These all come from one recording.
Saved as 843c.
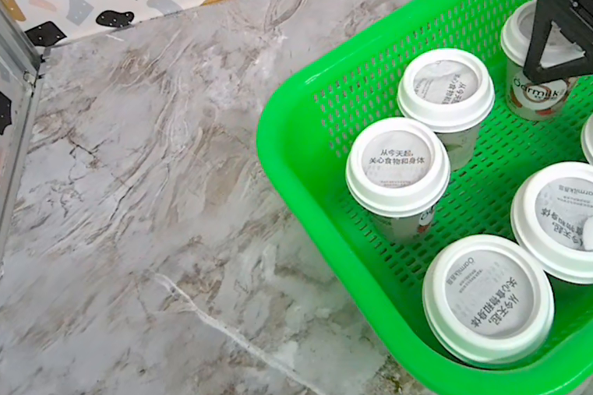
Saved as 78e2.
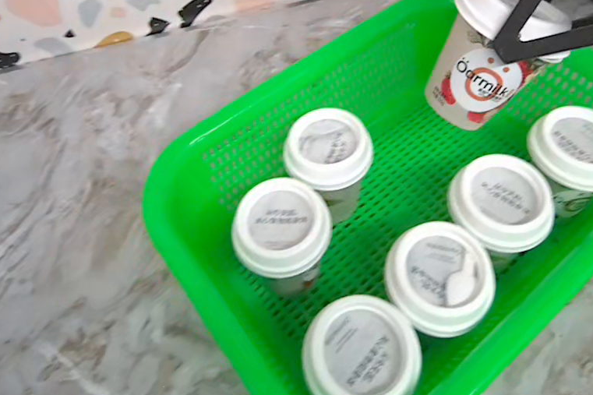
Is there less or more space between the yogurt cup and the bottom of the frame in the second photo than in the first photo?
less

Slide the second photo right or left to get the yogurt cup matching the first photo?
right

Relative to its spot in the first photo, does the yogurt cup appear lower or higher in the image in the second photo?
lower

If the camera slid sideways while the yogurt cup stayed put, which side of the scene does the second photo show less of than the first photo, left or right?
left

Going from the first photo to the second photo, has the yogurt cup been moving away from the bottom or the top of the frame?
the top

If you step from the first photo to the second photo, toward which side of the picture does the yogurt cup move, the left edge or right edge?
left edge

